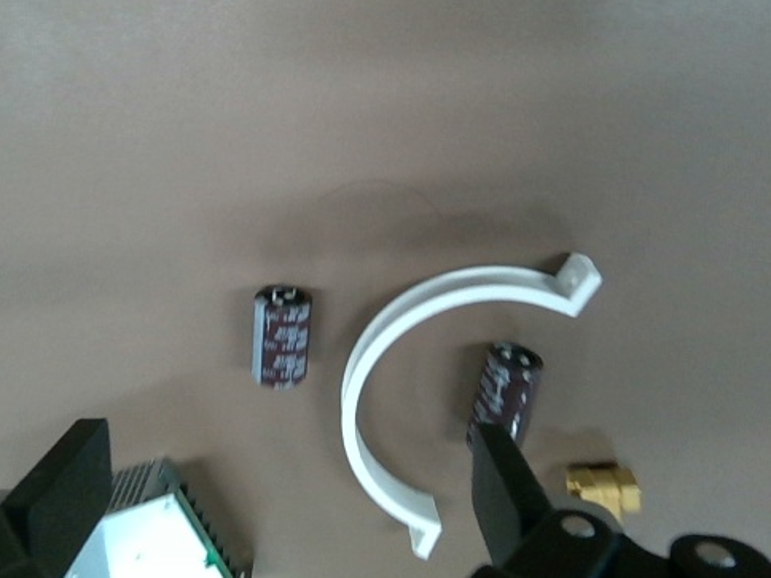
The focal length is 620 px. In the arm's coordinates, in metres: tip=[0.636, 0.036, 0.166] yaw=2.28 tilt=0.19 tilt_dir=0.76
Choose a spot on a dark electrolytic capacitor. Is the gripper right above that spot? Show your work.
Dark electrolytic capacitor: pixel (281, 306)
Where the gripper would land: (307, 252)
Error right in the picture: about -0.013 m
Error up in the picture: about -0.019 m
Picture right, in the arm's axes = (cos(yaw), sin(yaw)) = (cos(2.28), sin(2.28)) = (-0.651, 0.759)
Picture up, in the arm's axes = (-sin(yaw), cos(yaw)) = (-0.759, -0.651)
Move = error right * picture right + error up * picture up = -0.013 * (-0.651, 0.759) + (-0.019) * (-0.759, -0.651) = (0.023, 0.003) m
Target = tip + move = (0.636, 0.036) + (0.023, 0.003) = (0.659, 0.039) m
Distance to move = sqrt(0.023^2 + 0.003^2) = 0.023 m
Lined up (within 0.02 m)? 0.023 >= 0.02, so no
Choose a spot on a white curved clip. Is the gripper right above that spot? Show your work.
White curved clip: pixel (564, 293)
Where the gripper would land: (307, 252)
Error right in the picture: about 0.133 m
Error up in the picture: about -0.020 m
Picture right, in the arm's axes = (cos(yaw), sin(yaw)) = (cos(2.28), sin(2.28)) = (-0.651, 0.759)
Picture up, in the arm's axes = (-sin(yaw), cos(yaw)) = (-0.759, -0.651)
Move = error right * picture right + error up * picture up = 0.133 * (-0.651, 0.759) + (-0.020) * (-0.759, -0.651) = (-0.071, 0.114) m
Target = tip + move = (0.636, 0.036) + (-0.071, 0.114) = (0.565, 0.150) m
Distance to move = sqrt((-0.071)^2 + 0.114^2) = 0.134 m
Lined up (within 0.02 m)? 0.134 >= 0.02, so no
